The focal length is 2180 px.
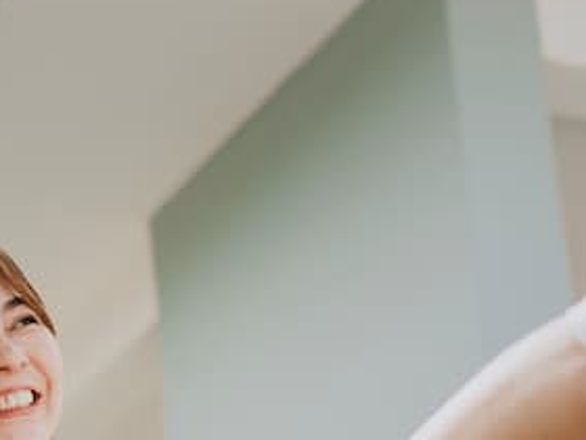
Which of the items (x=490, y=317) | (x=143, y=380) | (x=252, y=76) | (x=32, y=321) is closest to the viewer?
(x=32, y=321)

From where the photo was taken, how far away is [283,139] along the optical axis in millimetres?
5604

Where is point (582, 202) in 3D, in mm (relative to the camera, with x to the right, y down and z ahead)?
(819, -49, 6258)

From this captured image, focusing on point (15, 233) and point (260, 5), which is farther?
point (15, 233)

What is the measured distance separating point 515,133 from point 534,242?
10.2 inches

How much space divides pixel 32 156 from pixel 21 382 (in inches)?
94.1

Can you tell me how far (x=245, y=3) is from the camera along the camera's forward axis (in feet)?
17.0

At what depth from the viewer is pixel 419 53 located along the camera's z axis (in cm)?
493

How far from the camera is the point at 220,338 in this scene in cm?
588

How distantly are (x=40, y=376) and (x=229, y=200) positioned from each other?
7.56ft

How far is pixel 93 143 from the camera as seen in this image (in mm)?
5878

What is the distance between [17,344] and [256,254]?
6.86ft

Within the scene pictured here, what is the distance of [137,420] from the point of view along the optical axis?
28.0ft

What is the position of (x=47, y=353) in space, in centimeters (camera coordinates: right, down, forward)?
(-42, 22, 367)

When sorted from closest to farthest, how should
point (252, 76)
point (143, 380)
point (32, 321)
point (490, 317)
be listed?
point (32, 321)
point (490, 317)
point (252, 76)
point (143, 380)

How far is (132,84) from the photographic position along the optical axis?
5569 mm

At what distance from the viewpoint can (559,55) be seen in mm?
4943

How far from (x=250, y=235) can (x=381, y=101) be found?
0.79 metres

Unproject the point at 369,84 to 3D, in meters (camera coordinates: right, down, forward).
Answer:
(0.18, -0.32, 5.17)

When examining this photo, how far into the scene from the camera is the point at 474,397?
1.61 meters

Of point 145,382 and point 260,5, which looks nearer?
point 260,5

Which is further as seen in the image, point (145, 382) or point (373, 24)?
point (145, 382)

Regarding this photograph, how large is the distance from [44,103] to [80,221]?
775mm
